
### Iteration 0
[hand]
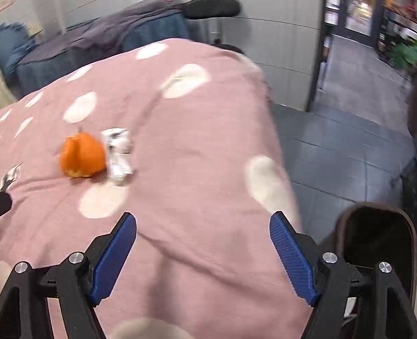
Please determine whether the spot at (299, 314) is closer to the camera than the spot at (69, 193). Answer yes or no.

Yes.

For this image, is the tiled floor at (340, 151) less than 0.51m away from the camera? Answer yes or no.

No.

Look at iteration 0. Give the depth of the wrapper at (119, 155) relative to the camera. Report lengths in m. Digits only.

0.236


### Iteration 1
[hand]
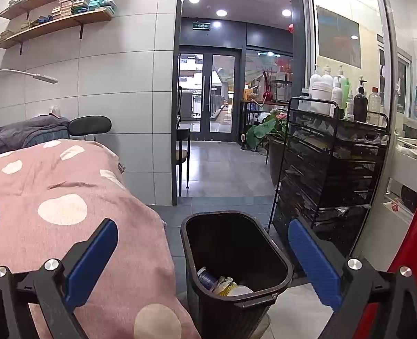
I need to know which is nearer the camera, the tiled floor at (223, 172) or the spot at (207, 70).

tiled floor at (223, 172)

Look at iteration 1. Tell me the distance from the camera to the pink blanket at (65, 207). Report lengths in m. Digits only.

0.219

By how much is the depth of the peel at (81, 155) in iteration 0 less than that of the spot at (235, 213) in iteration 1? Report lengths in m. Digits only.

0.367

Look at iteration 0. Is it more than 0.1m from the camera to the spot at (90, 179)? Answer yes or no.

Yes.

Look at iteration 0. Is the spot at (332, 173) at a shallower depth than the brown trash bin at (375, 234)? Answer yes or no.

No.

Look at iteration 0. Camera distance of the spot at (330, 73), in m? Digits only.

1.904

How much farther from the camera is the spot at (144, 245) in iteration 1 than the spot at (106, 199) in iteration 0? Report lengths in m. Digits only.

0.039

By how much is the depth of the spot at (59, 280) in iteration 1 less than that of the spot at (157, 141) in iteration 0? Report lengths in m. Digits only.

0.182

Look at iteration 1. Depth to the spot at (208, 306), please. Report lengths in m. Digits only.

0.333

